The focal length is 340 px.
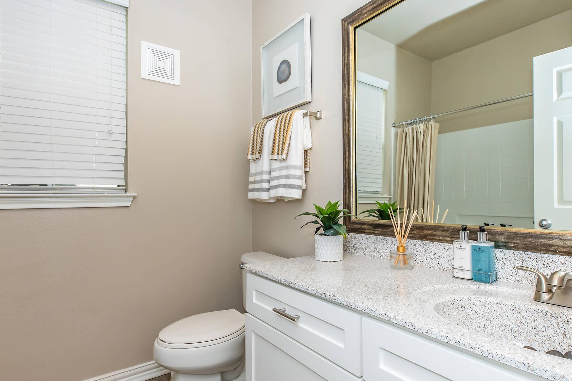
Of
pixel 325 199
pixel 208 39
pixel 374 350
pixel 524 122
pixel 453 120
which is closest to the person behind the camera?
pixel 374 350

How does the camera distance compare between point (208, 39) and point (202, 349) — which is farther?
point (208, 39)

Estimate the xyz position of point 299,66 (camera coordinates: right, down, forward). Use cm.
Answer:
(7, -68, 186)

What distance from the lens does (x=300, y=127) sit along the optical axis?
1.76 meters

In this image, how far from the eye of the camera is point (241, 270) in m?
2.22

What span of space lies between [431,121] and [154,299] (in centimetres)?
172

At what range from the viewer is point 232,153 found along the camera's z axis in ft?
7.37

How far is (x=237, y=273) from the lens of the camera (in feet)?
7.35

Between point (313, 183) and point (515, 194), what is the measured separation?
37.5 inches

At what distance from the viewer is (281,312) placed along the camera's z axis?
3.55ft

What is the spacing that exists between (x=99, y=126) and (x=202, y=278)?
1053 mm

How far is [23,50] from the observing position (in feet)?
5.35

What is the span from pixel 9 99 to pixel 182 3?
109 centimetres

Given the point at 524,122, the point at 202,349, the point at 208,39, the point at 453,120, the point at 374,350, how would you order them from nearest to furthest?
the point at 374,350 → the point at 524,122 → the point at 453,120 → the point at 202,349 → the point at 208,39

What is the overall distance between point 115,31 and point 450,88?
1.74 metres

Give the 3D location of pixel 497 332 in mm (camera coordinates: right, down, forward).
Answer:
(531, 357, 842)

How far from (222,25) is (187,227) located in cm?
133

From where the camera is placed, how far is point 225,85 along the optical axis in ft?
7.31

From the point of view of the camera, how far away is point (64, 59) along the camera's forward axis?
173 cm

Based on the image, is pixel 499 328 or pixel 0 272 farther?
pixel 0 272

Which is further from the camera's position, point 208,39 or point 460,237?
point 208,39

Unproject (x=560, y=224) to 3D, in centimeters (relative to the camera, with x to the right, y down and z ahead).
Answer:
(76, 9, 93)

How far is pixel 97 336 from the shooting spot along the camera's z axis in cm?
179
